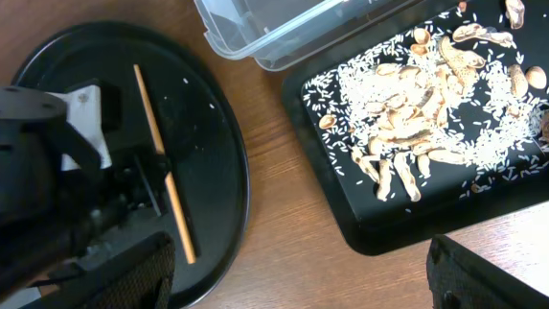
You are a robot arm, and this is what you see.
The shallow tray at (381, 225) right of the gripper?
yes
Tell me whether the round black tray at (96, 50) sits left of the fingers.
yes
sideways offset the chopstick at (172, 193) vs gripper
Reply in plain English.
Laterally, the chopstick at (172, 193) lies away from the gripper tips by 15.1 cm left.
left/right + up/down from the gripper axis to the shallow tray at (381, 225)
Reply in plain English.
Aligning the claw with the shallow tray at (381, 225) in the gripper's frame takes 8.3 cm right and 14.3 cm down.
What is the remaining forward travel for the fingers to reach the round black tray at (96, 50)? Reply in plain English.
Ignoring sideways offset, the round black tray at (96, 50) is ahead of the fingertips along the gripper's pointing direction by 31.3 cm.
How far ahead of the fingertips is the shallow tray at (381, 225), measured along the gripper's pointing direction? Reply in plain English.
In the pointing direction, the distance still to close between the jaws and the shallow tray at (381, 225) is 17.7 cm.
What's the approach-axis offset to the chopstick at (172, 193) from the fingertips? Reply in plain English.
Looking down the gripper's axis, the fingertips are behind the chopstick at (172, 193) by 23.3 cm.
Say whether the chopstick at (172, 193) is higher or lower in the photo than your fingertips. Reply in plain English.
The chopstick at (172, 193) is higher in the photo.
